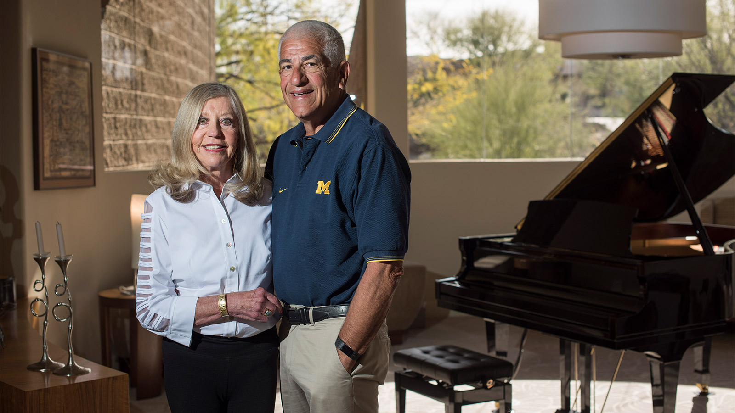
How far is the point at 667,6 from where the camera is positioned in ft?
12.8

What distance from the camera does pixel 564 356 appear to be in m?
3.62

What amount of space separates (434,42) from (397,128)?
1.17m

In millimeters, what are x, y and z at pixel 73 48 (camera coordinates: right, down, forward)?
(-1762, -949, 4004)

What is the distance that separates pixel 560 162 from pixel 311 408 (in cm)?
525

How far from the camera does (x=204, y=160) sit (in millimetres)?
1893

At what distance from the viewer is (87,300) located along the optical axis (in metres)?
4.16

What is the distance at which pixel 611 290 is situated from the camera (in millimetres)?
3076

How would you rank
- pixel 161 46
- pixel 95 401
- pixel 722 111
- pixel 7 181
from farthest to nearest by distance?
pixel 722 111, pixel 161 46, pixel 7 181, pixel 95 401

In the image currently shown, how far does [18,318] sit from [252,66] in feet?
11.1

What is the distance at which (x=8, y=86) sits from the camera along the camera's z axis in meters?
3.53

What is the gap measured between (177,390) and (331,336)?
45 centimetres

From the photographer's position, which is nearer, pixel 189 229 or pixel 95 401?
pixel 189 229

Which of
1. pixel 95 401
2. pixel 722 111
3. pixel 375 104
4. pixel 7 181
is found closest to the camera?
pixel 95 401

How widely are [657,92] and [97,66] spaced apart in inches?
130

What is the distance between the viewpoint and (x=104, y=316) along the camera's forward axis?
13.6ft

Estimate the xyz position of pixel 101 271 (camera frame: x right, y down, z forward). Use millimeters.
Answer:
(-1726, 422, 4336)

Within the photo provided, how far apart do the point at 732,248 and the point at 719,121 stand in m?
3.26

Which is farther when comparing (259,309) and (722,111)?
(722,111)

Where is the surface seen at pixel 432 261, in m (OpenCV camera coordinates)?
(0.63, 0.53, 6.43)

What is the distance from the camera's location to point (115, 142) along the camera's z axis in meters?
4.66

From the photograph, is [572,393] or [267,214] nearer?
[267,214]

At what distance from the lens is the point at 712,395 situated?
4098 millimetres
